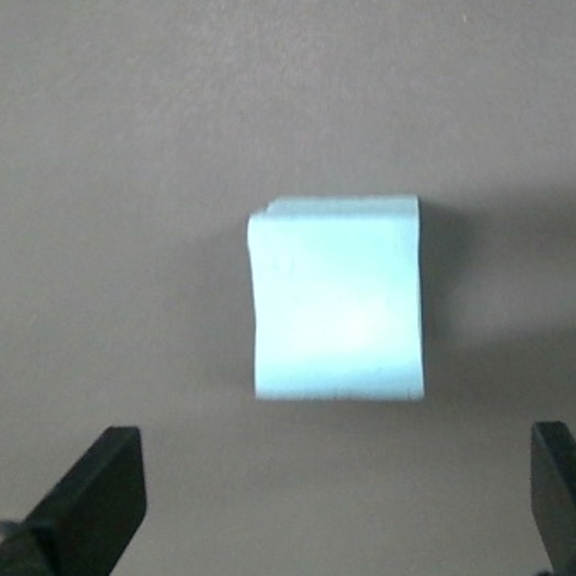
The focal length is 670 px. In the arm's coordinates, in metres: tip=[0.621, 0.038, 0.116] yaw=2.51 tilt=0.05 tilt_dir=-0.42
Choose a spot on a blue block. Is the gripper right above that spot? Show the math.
Blue block: at (337, 300)
Spot straight below the gripper: (362, 376)
Gap right in the picture ~ -0.007 m
Gap up in the picture ~ 0.027 m
Picture right, in the arm's axes = (cos(yaw), sin(yaw)) = (cos(2.51), sin(2.51)) = (-0.807, 0.590)
Picture up, in the arm's axes = (-sin(yaw), cos(yaw)) = (-0.590, -0.807)
Move = gap right * picture right + gap up * picture up = -0.007 * (-0.807, 0.590) + 0.027 * (-0.590, -0.807) = (-0.010, -0.026) m
New position = tip + move = (0.621, 0.038) + (-0.010, -0.026) = (0.611, 0.012) m
Length of the move = sqrt((-0.010)**2 + (-0.026)**2) = 0.028 m
Lined up (within 0.02 m)? 0.028 >= 0.02, so no
